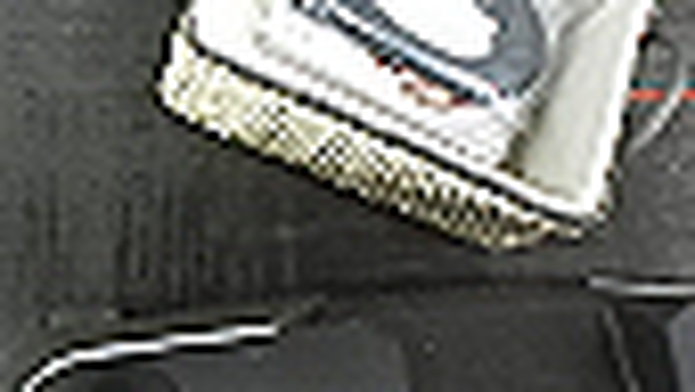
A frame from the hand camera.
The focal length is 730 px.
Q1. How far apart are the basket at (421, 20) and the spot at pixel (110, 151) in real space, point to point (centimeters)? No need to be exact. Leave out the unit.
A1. 32

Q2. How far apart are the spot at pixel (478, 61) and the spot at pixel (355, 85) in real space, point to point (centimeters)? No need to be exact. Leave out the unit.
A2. 13

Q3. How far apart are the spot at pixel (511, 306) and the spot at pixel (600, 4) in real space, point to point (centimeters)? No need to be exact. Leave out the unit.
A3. 37

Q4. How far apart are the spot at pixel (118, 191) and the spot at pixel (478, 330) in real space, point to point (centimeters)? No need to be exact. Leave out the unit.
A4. 36

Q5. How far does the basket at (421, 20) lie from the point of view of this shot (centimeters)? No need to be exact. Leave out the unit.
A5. 72

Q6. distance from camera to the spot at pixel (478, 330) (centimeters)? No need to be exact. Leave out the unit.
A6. 52

